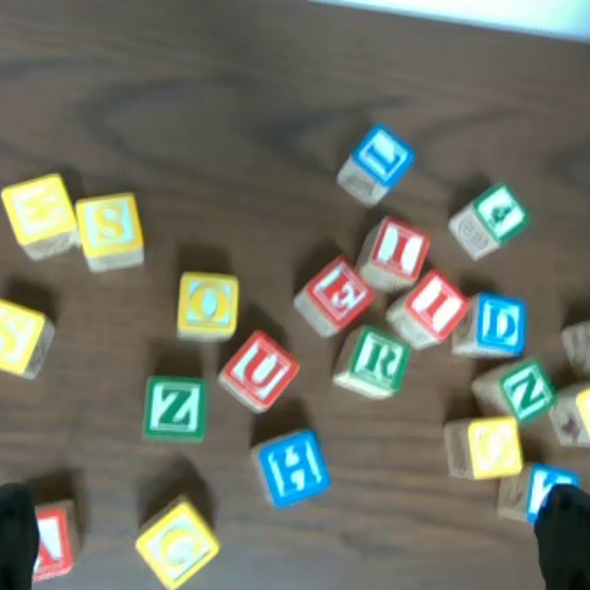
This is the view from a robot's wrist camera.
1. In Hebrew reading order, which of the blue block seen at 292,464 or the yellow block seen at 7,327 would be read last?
the yellow block
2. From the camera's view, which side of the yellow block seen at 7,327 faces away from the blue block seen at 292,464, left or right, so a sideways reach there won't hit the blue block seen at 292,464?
left
